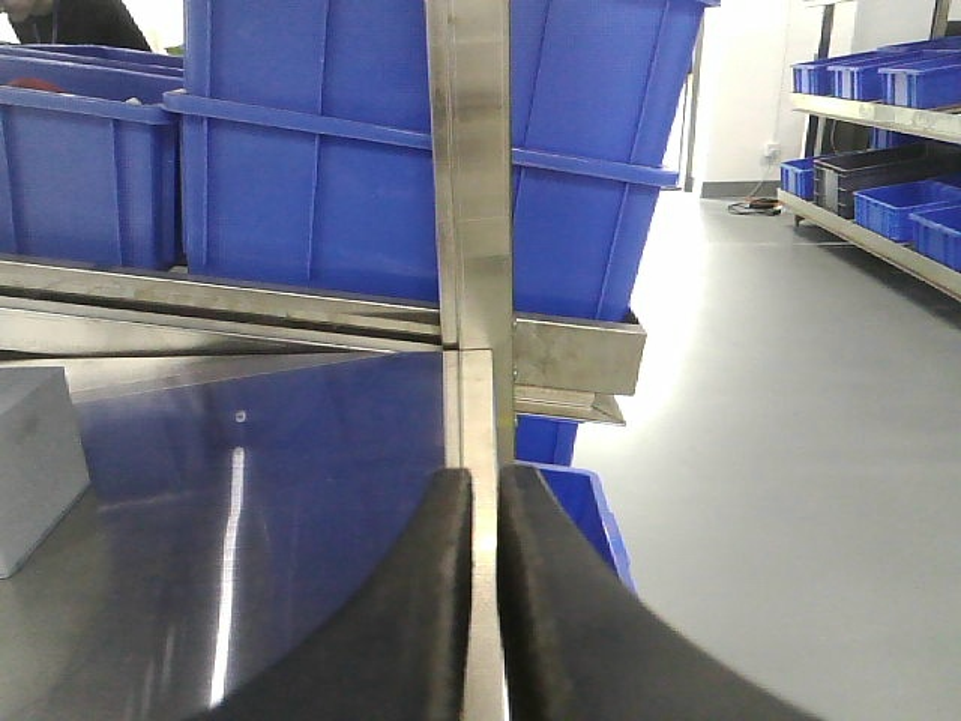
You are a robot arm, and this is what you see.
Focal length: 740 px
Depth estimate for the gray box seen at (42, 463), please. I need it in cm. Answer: 40.9 cm
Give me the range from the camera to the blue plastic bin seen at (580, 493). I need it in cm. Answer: 124.3 cm
